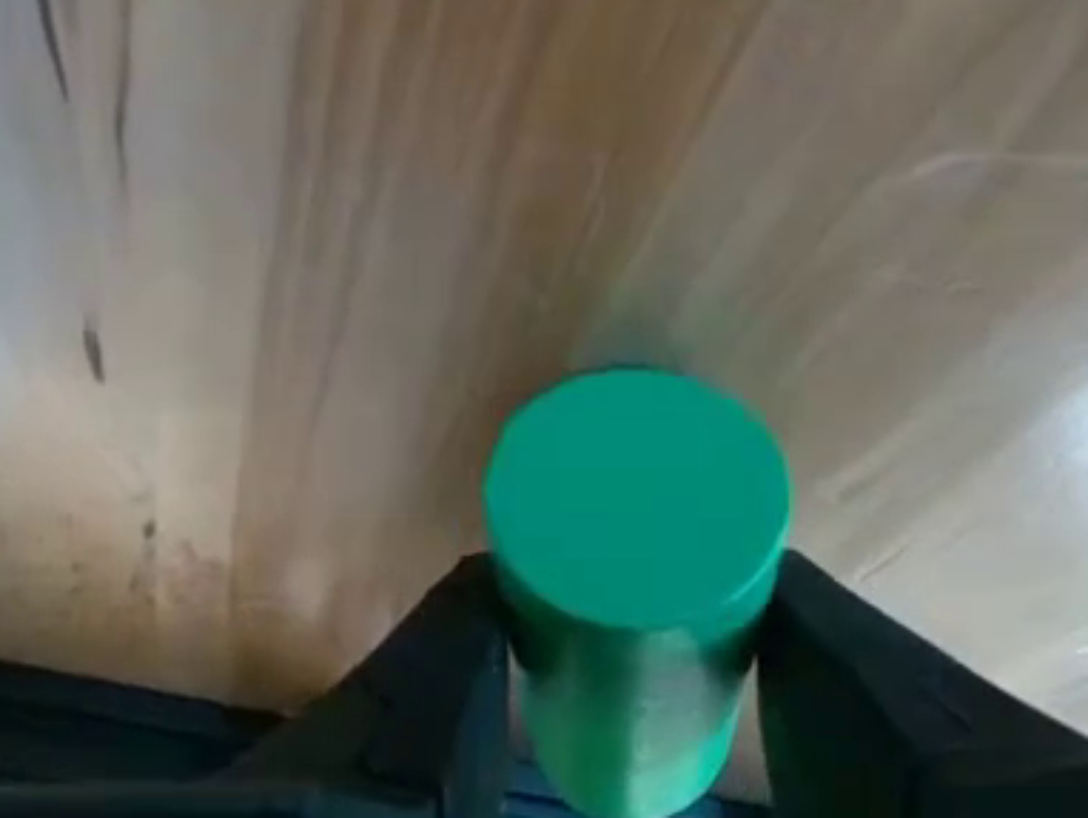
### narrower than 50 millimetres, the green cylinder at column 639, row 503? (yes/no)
Yes

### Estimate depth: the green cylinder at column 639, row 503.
0.085 metres

